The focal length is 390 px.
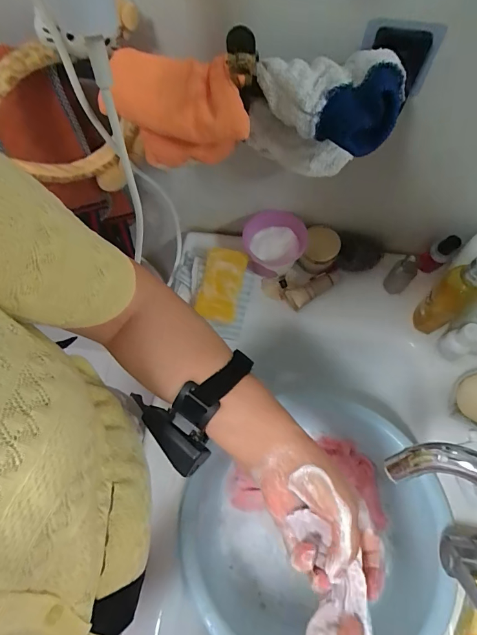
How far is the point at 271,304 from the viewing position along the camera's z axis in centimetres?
58.3

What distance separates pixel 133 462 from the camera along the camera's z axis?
0.41 meters

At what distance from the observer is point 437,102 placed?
0.38 m

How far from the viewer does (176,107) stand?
0.33 m

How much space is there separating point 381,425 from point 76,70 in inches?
20.62

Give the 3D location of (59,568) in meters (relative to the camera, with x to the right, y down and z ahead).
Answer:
(-0.118, 0.166, 0.256)

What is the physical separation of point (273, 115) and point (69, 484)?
32.8 centimetres

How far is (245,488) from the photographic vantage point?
21.14 inches

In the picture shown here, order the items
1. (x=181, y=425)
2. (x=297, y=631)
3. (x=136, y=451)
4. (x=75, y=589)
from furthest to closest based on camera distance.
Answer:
(x=297, y=631) → (x=136, y=451) → (x=181, y=425) → (x=75, y=589)

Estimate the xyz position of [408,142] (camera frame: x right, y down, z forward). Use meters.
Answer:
(0.193, -0.200, 0.442)

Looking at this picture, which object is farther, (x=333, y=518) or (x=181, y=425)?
(x=181, y=425)

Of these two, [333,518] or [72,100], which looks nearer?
[333,518]

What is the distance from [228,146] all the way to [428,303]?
1.144 feet

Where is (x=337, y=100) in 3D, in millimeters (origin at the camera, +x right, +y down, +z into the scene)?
(76, -167, 299)

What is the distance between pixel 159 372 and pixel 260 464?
11.6 centimetres

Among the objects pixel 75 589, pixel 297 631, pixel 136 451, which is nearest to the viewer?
pixel 75 589

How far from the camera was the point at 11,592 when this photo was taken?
215 millimetres

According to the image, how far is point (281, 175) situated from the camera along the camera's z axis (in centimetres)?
53.8

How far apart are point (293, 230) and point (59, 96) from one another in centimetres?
32.4

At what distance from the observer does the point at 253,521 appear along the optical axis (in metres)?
0.55

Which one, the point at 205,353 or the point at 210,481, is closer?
the point at 205,353

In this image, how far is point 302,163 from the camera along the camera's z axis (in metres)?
0.38

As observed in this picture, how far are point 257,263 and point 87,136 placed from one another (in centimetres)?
26.4
